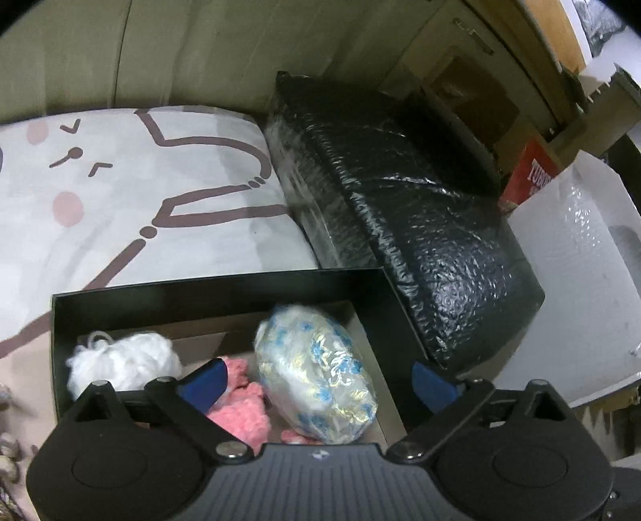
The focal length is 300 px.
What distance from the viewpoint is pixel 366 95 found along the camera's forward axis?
0.313m

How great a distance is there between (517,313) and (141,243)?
0.338 meters

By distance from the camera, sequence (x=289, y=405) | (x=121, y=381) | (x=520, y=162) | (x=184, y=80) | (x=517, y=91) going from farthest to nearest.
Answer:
(x=517, y=91)
(x=520, y=162)
(x=184, y=80)
(x=289, y=405)
(x=121, y=381)

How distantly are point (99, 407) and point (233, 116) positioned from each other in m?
0.352

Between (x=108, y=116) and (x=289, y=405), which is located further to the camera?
(x=108, y=116)

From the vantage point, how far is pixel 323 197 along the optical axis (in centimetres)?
24.1

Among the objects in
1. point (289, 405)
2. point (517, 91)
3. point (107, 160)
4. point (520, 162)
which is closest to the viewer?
point (289, 405)

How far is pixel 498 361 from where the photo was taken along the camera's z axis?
15.55 inches

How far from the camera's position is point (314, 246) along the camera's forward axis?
0.267 metres

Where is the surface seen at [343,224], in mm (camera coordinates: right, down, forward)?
(18, -52, 228)

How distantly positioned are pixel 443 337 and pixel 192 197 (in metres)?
0.231

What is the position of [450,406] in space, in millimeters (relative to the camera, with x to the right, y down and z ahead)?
(39, 34, 78)

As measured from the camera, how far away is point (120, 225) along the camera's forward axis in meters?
0.191

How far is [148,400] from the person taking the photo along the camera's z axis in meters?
0.078

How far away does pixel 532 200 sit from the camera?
0.350 m

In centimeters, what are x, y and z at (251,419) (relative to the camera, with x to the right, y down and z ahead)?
(-3.1, 5.9, 12.7)

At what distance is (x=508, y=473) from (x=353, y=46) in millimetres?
427

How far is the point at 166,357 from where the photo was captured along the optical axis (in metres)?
0.131

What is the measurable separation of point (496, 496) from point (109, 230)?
0.845ft

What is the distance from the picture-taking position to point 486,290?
0.234 meters

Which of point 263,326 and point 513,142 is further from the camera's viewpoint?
point 513,142

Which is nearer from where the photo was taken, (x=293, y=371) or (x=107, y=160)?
(x=293, y=371)

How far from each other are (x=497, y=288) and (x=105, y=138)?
16.19 inches
